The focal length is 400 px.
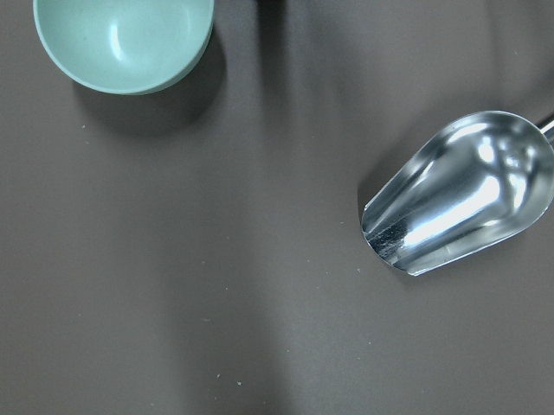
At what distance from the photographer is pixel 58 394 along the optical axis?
35.0 cm

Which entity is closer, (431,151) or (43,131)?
(431,151)

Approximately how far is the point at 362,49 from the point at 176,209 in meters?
0.208

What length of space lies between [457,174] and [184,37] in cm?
24.5

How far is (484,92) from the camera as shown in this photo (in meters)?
0.333

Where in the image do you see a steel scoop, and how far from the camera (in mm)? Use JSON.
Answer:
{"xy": [458, 194], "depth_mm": 308}

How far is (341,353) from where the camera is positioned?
34.0 cm

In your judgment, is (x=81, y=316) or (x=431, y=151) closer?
(x=431, y=151)

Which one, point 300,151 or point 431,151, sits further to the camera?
point 300,151

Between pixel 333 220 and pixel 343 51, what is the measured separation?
14.2 centimetres

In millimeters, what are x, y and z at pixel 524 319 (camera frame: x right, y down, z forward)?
(206, 95, 334)

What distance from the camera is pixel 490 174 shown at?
304 mm

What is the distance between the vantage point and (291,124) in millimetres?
339

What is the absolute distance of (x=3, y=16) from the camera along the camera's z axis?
1.142 feet

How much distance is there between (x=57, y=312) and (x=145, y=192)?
0.131 meters

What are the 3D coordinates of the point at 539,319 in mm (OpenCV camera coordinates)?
(218, 95, 333)

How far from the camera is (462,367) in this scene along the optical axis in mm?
336

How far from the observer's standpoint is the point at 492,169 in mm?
304
